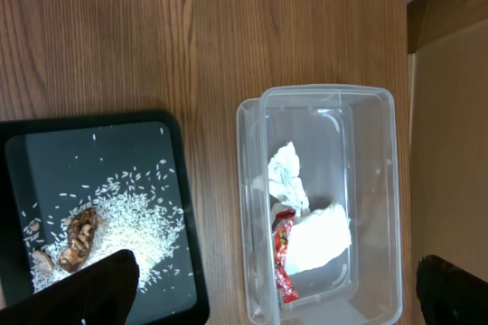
How much lateral travel brings the tool tip in line with the black tray @ [8, 222] (inches)? Answer in JSON. Count right as positive.
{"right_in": -11}

How much more must the gripper move forward for its fingers to be level with the black tray @ [8, 222] (inches)? Answer in JSON.
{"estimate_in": 7}

What's the distance from my viewpoint to the red wrapper @ [283, 222] (inches)? Answer in JSON.
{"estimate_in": 15}

